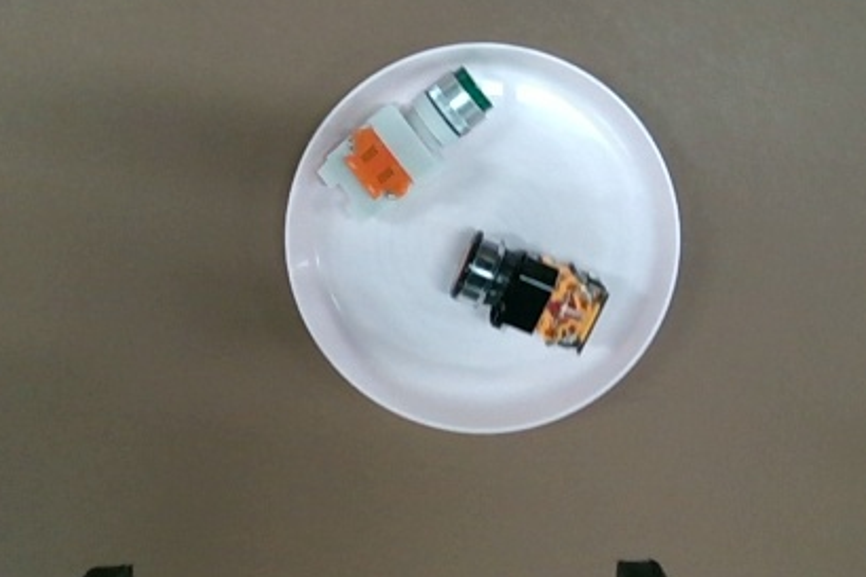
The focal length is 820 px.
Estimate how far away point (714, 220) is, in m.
0.386
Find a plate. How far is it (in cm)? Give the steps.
Position in the image: (562, 176)
Edge pixels: (286, 238), (679, 238)
Span in pixels = 679 - 286 = 393 px
Actual span ≈ 18.5 cm
Depth = focal length · actual span / span in pixels = 820 · 18.5 / 393 = 38.6 cm
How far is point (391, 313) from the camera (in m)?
0.408
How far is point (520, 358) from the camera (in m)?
0.406
